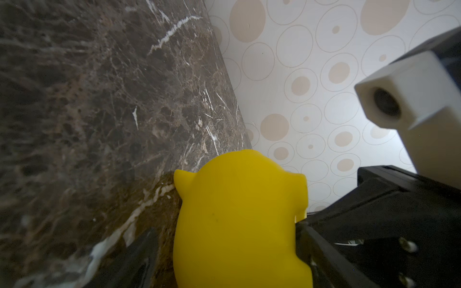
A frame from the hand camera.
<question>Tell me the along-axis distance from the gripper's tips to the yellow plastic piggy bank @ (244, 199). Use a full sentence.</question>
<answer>Projected onto the approach axis, the distance from the fingertips to the yellow plastic piggy bank @ (244, 199) comes to 9 millimetres.</answer>
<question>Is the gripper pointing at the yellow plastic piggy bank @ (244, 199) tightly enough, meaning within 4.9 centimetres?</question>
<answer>yes</answer>
